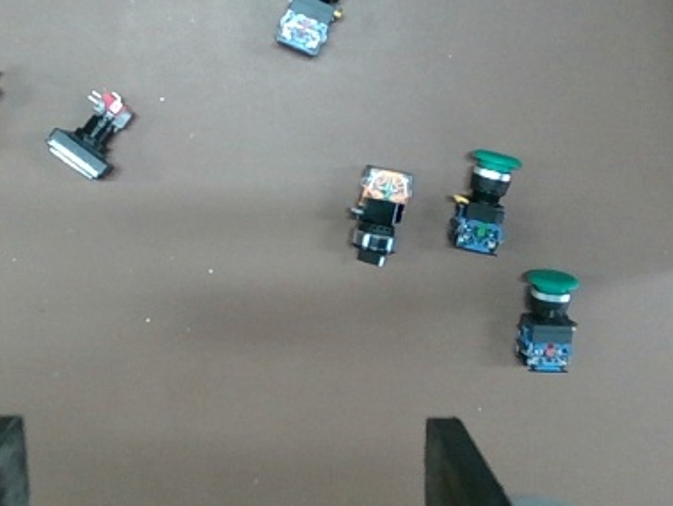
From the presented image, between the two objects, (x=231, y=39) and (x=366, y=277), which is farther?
(x=366, y=277)

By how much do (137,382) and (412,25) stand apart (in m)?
0.36

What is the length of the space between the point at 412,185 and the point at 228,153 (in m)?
0.15

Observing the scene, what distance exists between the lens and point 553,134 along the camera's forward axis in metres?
0.56

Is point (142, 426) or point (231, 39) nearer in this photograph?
point (231, 39)

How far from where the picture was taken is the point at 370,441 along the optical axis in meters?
0.60

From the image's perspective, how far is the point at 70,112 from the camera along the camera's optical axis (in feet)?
1.70

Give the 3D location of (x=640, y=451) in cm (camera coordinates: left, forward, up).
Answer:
(-25.5, 62.6, -16.7)

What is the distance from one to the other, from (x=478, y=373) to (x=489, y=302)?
0.06 m

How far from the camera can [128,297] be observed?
1.816ft

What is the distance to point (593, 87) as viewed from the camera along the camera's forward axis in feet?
1.82

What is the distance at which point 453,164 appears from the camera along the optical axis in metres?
0.56

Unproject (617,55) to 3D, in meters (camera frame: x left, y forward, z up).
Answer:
(-0.219, 0.551, 0.155)

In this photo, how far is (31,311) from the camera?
548 mm

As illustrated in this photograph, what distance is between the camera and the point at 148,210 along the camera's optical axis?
1.771ft

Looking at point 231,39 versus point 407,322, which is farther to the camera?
point 407,322

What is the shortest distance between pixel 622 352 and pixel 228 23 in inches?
16.53

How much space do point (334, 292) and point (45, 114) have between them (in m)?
0.27

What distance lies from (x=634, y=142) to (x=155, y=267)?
39.7 centimetres

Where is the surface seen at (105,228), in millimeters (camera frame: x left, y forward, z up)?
(186, 540, 20)

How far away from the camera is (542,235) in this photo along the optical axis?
576 millimetres
